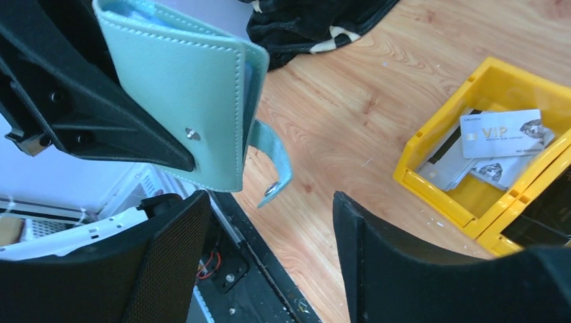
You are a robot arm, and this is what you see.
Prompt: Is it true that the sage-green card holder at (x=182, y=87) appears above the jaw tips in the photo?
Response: Yes

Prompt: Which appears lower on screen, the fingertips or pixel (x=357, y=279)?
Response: Pixel (x=357, y=279)

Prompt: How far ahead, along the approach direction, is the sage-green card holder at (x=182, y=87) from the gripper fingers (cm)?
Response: 2.5 cm

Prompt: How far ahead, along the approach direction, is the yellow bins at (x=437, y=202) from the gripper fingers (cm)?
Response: 10.9 cm

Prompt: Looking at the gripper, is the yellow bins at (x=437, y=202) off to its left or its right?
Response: Right

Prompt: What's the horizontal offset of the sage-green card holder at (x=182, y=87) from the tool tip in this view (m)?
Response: Left 0.039 m

